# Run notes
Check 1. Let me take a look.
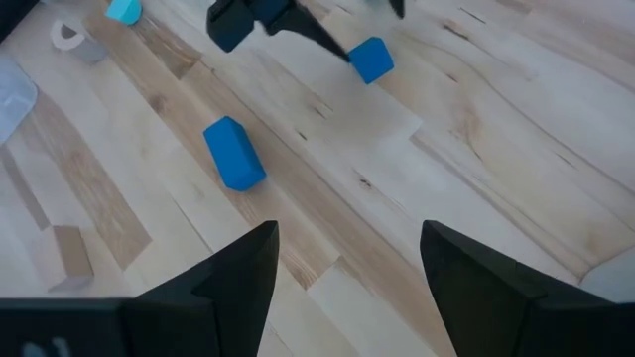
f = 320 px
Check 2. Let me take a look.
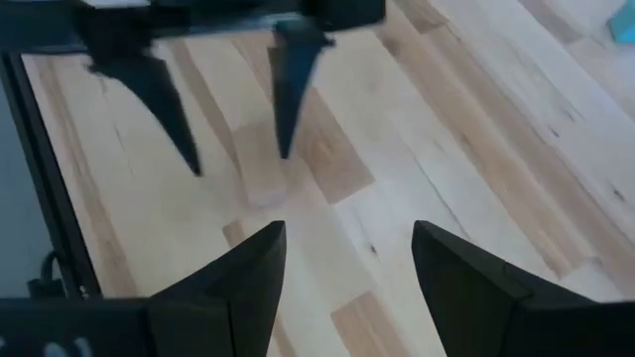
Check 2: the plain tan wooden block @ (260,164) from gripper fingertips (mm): 182
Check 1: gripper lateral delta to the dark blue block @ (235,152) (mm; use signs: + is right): -87
